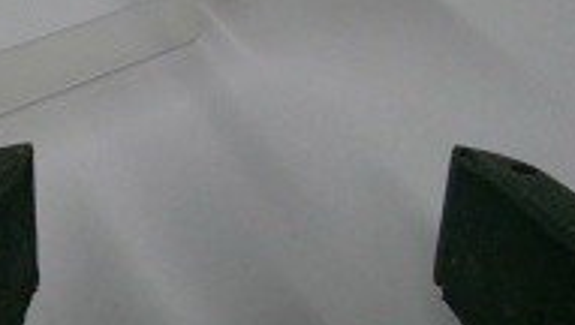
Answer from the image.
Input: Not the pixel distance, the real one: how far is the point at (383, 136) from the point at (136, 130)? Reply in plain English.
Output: Straight line: 5.6 centimetres.
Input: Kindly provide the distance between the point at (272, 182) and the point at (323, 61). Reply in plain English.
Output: Just about 3.8 centimetres.
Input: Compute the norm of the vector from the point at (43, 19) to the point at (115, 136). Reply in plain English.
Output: roughly 4.4 centimetres
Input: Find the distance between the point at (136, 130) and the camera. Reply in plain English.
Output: The point at (136, 130) sits about 14.7 centimetres away.
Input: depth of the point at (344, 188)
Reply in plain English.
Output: About 14.5 centimetres from the camera.
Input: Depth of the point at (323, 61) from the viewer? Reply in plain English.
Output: Approximately 16.5 centimetres.
